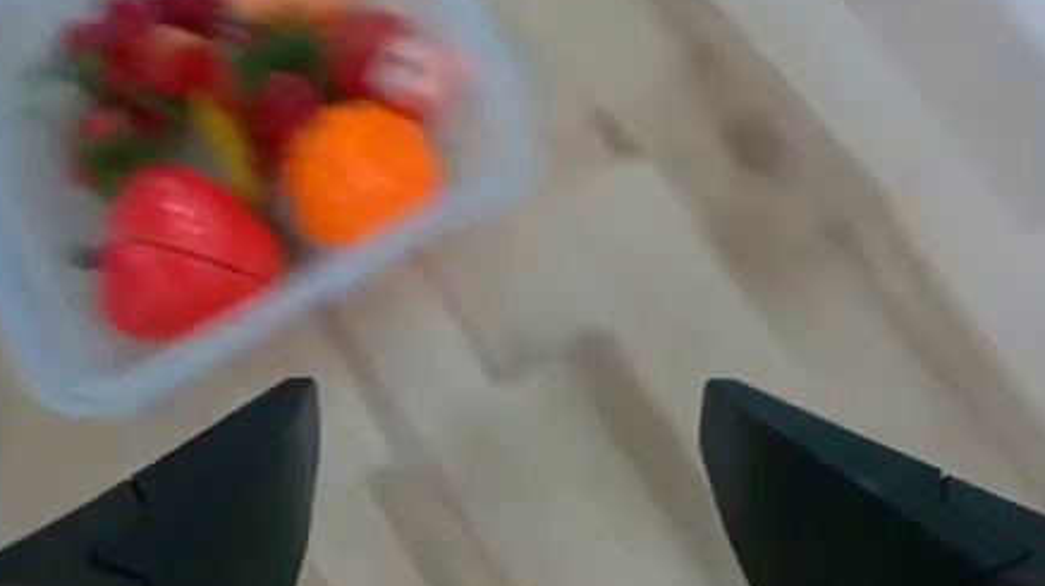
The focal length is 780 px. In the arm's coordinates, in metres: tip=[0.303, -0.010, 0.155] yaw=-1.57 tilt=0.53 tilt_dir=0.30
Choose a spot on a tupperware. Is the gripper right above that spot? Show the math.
Tupperware: at (32, 307)
Going straight down, the gripper lands at: (571, 401)
Error right in the image ≈ -0.159 m
Error up in the image ≈ 0.028 m
Image right, in the arm's axes = (cos(yaw), sin(yaw)) = (cos(-1.57), sin(-1.57)) = (0.001, -1.000)
Image up, in the arm's axes = (-sin(yaw), cos(yaw)) = (1.000, 0.001)
Move = error right * image right + error up * image up = -0.159 * (0.001, -1.000) + 0.028 * (1.000, 0.001) = (0.028, 0.159) m
Target = tip + move = (0.303, -0.010) + (0.028, 0.159) = (0.331, 0.149) m
Length of the move = sqrt(0.028^2 + 0.159^2) = 0.161 m
Lined up (within 0.02 m)? 0.161 >= 0.02, so no
